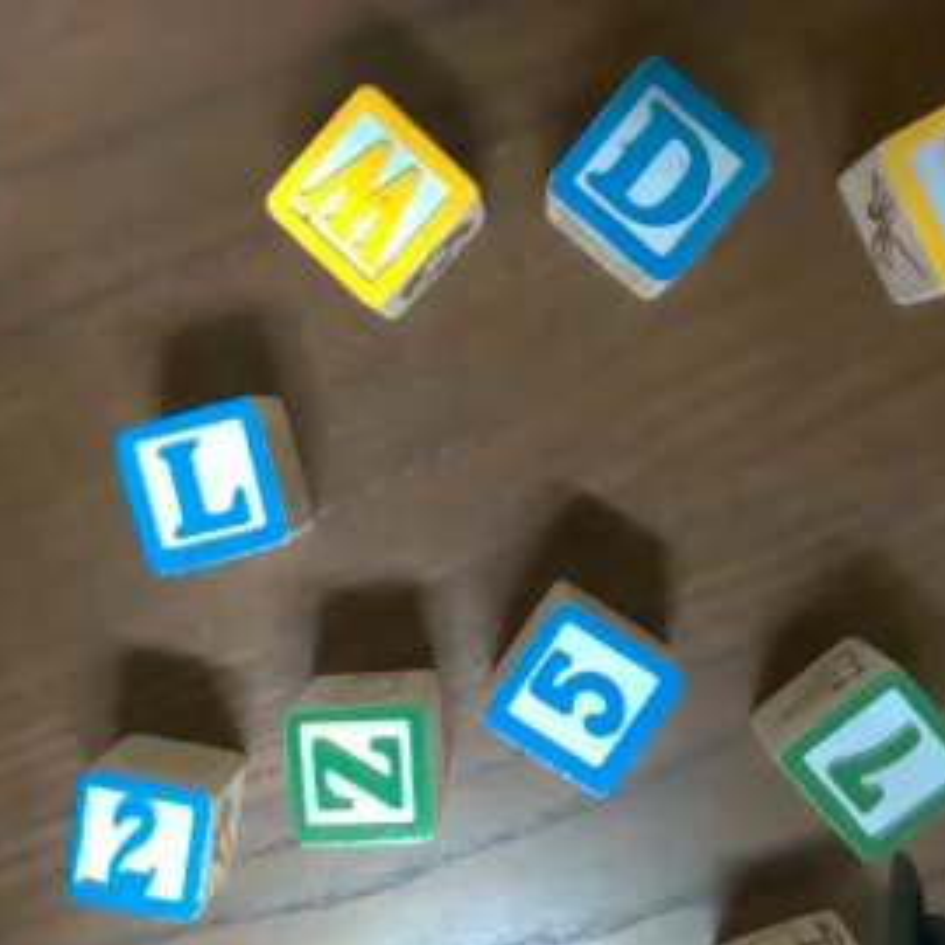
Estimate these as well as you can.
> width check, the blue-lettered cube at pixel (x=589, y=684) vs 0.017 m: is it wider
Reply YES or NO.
YES
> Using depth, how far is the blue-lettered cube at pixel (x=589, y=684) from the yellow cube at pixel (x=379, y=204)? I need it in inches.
Around 4.0 in
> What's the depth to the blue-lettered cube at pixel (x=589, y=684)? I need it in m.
Around 0.225 m
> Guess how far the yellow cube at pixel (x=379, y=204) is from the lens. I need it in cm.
Around 21.3 cm
